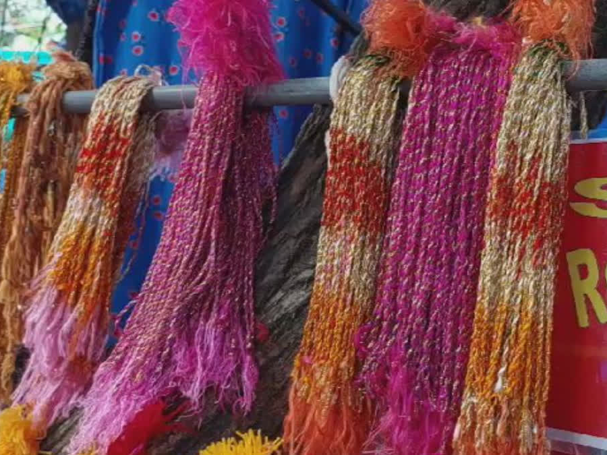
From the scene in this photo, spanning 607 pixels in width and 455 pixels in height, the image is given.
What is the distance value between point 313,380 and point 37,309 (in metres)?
0.31

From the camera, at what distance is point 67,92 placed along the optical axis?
0.87 m

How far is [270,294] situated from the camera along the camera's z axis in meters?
0.74

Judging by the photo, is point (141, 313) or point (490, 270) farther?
point (141, 313)

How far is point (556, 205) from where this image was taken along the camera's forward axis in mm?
558

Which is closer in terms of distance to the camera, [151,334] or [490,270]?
[490,270]

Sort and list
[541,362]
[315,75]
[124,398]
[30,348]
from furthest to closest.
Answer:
1. [315,75]
2. [30,348]
3. [124,398]
4. [541,362]

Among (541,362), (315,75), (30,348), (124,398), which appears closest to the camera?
(541,362)

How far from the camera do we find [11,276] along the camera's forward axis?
85 cm

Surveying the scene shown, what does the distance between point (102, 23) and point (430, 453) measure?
2.89 feet

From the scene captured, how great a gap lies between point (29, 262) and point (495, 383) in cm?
57

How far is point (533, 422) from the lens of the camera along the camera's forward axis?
542 mm

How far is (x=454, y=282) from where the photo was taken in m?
0.58

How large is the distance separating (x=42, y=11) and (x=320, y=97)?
1842 mm

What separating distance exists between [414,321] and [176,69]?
0.72 metres

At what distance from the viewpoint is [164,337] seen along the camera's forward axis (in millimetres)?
694

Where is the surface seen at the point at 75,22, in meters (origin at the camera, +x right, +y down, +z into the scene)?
(-0.44, -0.39, 1.38)

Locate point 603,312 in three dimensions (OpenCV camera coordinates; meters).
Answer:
(0.23, 0.06, 0.56)

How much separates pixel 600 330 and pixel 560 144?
146 millimetres

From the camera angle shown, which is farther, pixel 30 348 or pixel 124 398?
pixel 30 348

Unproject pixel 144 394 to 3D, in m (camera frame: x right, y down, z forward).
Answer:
(-0.15, 0.16, 0.68)

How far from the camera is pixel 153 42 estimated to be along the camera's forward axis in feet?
3.83

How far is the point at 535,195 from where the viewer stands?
0.56 m
